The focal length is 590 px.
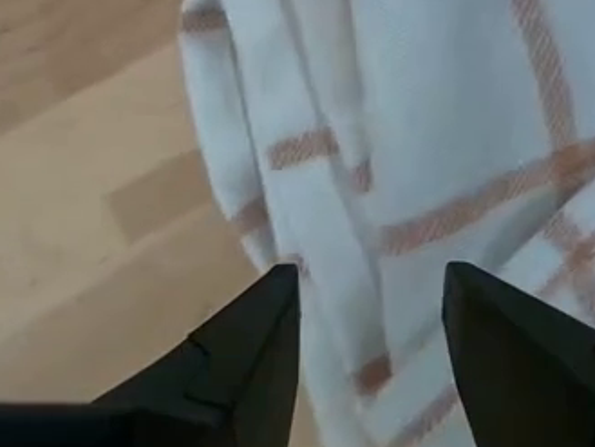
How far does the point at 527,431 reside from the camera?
0.073 metres

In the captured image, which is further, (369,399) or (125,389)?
(369,399)

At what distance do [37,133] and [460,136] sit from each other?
0.115 m

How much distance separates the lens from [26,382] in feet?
0.531

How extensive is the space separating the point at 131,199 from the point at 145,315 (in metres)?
0.032

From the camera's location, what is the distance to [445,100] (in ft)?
0.501

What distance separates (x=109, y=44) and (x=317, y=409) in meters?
0.115

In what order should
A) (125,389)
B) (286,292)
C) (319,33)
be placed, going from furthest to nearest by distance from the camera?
(319,33) > (286,292) > (125,389)

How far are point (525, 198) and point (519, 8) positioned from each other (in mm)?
51

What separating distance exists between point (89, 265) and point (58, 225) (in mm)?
14

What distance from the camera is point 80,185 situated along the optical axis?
6.31 inches

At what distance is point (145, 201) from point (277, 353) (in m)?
0.092

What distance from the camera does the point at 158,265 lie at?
0.529 ft

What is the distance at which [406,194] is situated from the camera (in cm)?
15.4

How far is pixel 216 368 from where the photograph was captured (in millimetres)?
68

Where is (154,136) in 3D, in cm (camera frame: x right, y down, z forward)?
(-3.9, -2.4, 16.0)

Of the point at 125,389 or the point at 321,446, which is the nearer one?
the point at 125,389

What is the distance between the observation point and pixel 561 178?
0.512ft

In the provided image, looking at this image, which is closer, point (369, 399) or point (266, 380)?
point (266, 380)

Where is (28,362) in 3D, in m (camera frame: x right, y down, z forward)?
(-0.073, 0.038, 0.162)

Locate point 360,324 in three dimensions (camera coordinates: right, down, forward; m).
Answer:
(0.017, 0.027, 0.157)

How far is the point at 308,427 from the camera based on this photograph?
161mm

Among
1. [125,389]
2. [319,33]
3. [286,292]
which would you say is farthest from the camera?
[319,33]
